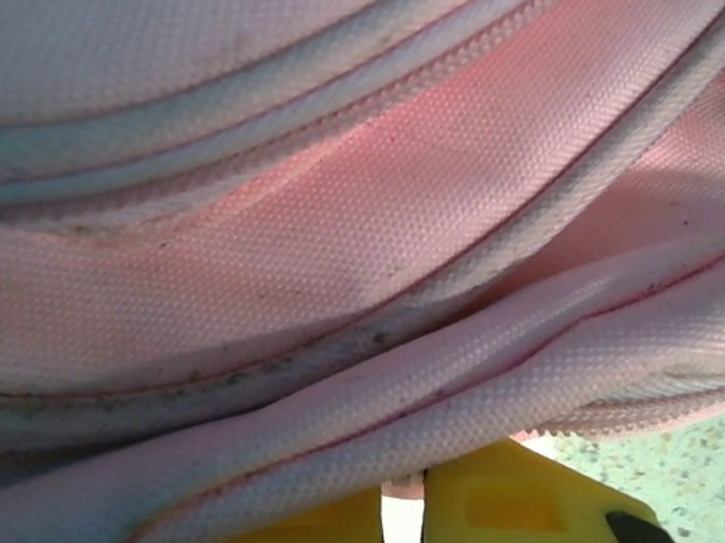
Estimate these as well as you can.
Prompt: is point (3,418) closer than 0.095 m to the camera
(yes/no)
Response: Yes

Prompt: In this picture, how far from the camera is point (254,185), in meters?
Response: 0.064 m

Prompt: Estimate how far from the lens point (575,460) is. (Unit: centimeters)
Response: 14.1 cm

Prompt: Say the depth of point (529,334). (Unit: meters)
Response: 0.066 m

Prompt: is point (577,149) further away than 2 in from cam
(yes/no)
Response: Yes

